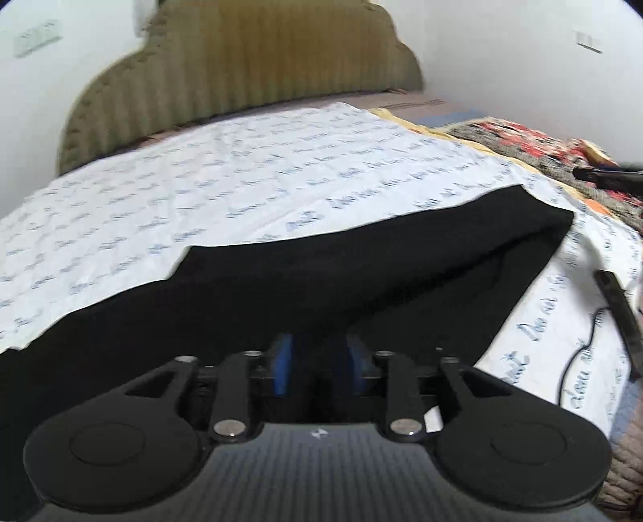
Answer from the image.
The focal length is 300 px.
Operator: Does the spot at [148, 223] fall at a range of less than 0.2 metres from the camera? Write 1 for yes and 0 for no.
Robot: 0
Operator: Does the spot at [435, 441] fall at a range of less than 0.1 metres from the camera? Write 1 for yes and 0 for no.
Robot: 1
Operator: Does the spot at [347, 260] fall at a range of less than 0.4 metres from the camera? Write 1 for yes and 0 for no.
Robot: 1
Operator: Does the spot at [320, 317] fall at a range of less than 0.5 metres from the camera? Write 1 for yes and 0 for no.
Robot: 1
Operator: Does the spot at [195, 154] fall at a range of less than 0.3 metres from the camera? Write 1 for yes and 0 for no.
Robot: 0
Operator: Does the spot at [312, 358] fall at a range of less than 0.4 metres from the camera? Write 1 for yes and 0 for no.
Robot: 1
